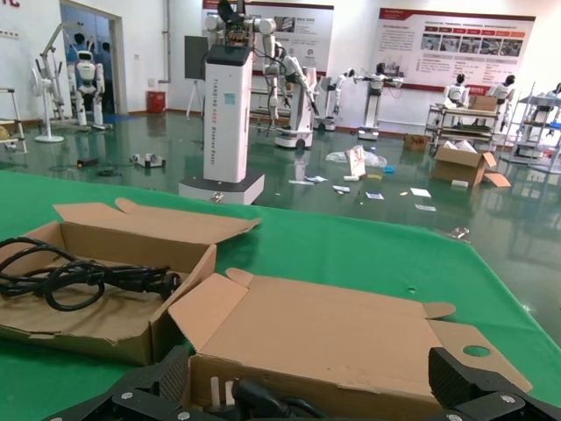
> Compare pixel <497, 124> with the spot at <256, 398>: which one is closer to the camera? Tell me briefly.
The closer one is the spot at <256, 398>.
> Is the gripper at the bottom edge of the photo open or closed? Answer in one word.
Open
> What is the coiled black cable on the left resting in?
The coiled black cable is in an open brown box.
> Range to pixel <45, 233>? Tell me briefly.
Maybe 0.48 metres.
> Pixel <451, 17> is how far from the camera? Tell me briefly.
5.97 metres from the camera.
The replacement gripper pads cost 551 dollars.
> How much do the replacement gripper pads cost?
The replacement gripper pads cost 551 dollars.
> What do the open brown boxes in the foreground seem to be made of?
Cardboard
